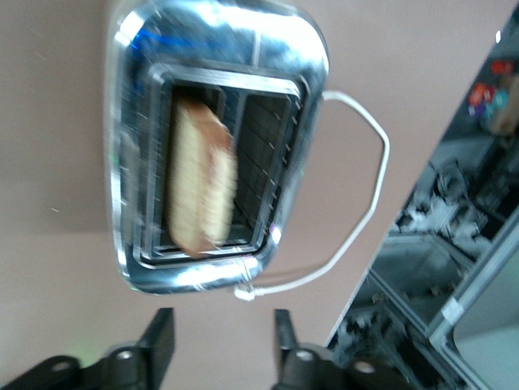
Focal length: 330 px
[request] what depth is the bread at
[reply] 195 mm.
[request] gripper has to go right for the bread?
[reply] Nope.
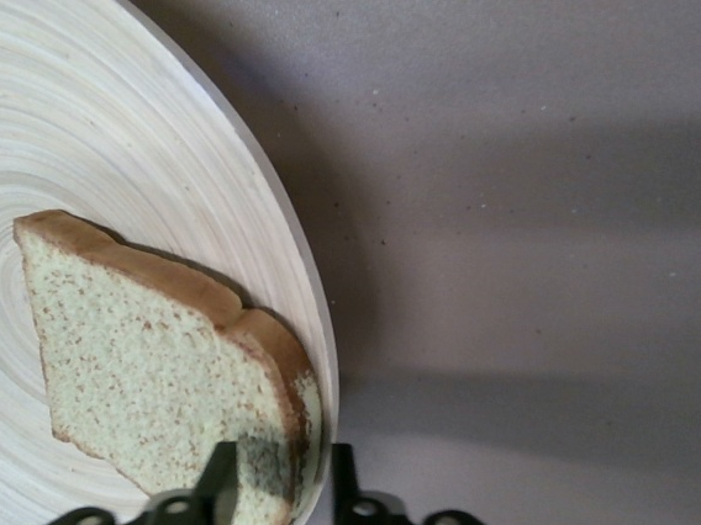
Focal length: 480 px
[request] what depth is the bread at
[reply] 174 mm.
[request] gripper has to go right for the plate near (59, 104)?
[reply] Nope.
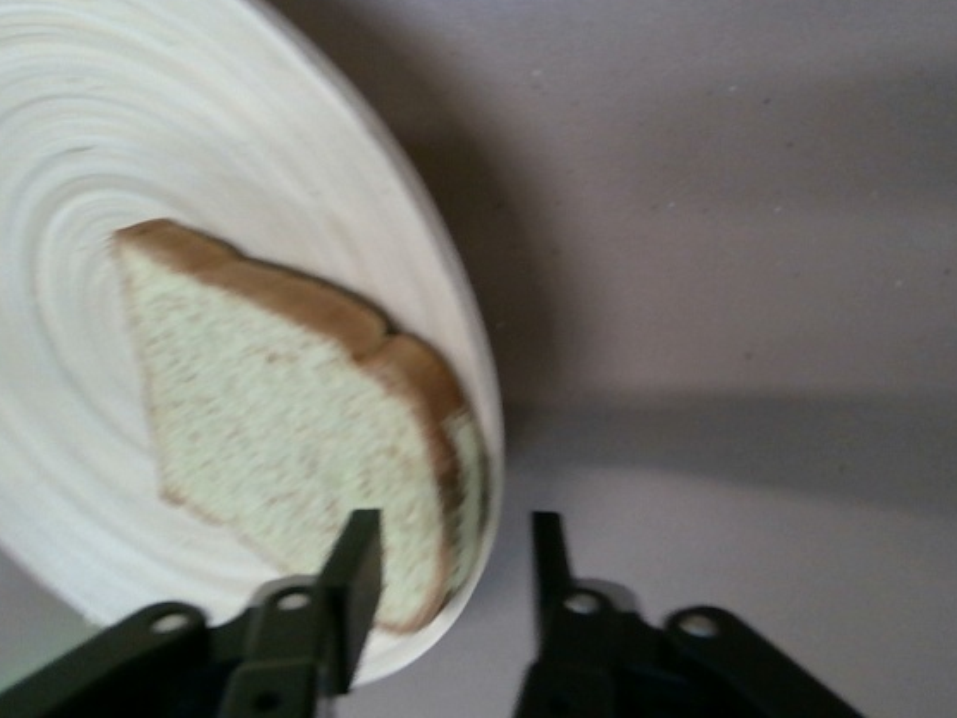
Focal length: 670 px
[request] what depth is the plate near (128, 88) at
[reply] 206 mm.
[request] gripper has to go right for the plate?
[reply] Nope.
